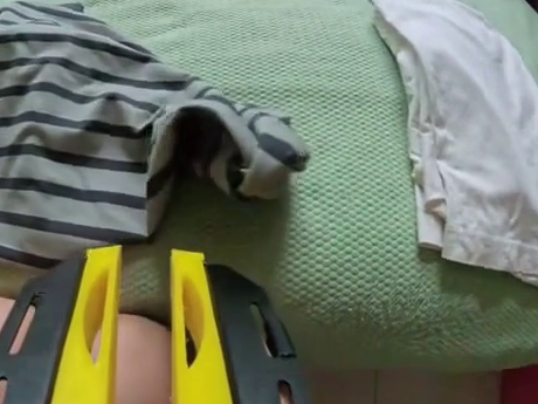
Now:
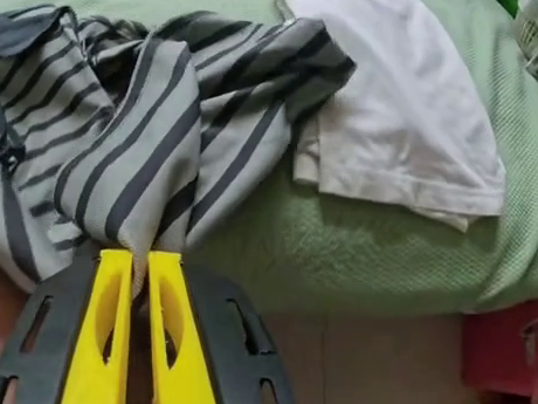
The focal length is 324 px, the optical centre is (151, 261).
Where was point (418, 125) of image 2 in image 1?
[525, 187]
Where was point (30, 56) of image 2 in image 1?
moved
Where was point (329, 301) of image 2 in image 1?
[427, 365]
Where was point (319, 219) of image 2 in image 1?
[437, 285]
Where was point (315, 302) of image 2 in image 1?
[415, 366]
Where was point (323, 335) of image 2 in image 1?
[375, 370]
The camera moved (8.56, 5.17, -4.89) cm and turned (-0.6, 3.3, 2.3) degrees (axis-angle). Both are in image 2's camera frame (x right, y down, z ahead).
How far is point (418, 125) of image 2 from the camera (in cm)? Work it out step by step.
Match in image 1: (525, 187)
Lens distortion: too large to triangulate
Estimated depth ~ 25.9 cm
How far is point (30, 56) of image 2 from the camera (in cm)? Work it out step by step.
Match in image 1: it moved, so can't triangulate
Estimated depth ~ 34.3 cm
